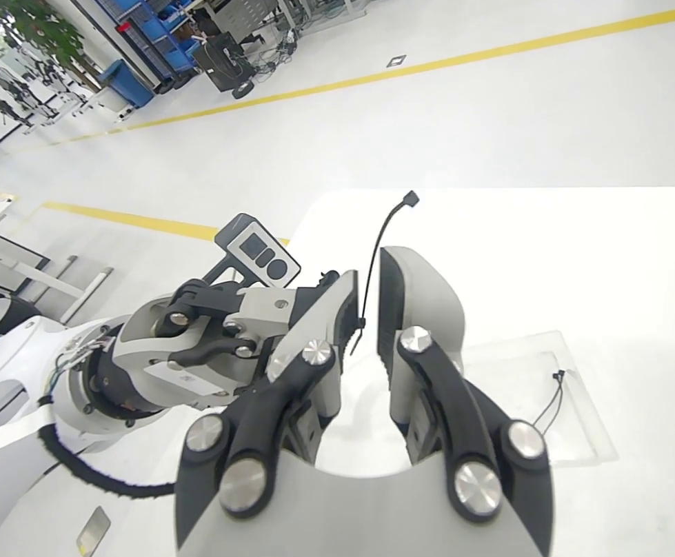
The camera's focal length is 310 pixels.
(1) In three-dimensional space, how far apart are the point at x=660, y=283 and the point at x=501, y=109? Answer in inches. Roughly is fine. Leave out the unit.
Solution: 63
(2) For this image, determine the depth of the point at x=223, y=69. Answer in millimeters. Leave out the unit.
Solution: 3251
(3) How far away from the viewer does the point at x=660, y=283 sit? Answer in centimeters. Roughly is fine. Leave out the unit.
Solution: 26
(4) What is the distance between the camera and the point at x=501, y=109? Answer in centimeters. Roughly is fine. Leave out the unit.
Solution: 147
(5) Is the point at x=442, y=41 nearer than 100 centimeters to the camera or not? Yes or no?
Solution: no
